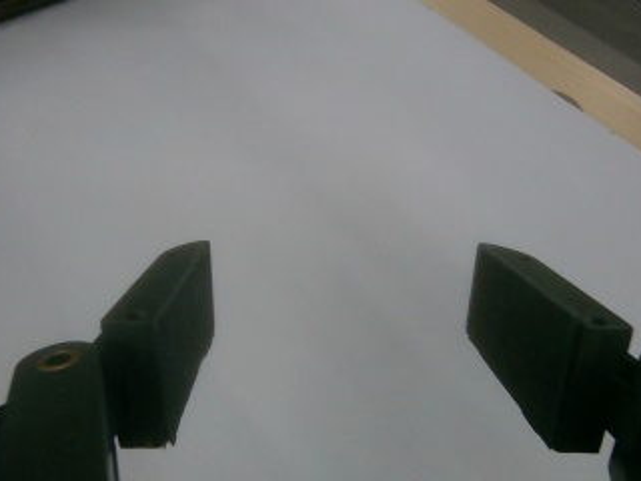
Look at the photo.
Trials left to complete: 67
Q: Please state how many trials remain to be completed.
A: 67 trials
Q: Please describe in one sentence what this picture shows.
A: Two dark gripper fingers extend over a plain white surface, with a strip of light wood visible in the upper right corner.
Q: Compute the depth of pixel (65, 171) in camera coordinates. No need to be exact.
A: Pixel (65, 171) sits 29 centimeters from the camera.
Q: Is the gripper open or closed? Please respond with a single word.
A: Open
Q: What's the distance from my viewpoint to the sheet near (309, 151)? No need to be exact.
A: The distance from the camera to the sheet near (309, 151) is 32 centimeters.
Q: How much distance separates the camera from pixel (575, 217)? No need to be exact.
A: The distance from the camera to pixel (575, 217) is 32 centimeters.
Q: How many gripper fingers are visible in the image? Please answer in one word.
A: Two
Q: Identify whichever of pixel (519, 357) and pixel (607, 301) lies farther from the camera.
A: Between pixel (607, 301) and pixel (519, 357), the one that lies farther from the camera is pixel (607, 301).
